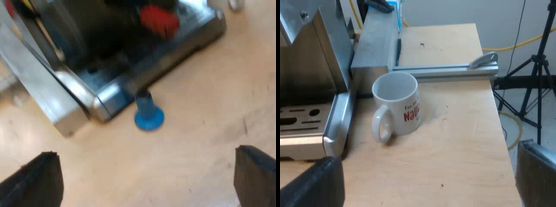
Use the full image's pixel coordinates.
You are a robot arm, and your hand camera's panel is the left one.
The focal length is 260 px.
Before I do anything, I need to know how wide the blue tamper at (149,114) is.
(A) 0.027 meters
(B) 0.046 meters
(B) 0.046 meters
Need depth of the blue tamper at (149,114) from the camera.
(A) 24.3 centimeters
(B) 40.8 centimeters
(B) 40.8 centimeters
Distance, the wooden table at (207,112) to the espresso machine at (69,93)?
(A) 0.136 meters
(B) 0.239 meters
(B) 0.239 meters
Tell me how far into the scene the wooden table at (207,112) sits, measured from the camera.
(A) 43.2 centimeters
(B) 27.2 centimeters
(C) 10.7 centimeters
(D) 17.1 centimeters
(A) 43.2 centimeters
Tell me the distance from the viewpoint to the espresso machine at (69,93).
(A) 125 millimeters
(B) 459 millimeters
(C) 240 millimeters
(B) 459 millimeters
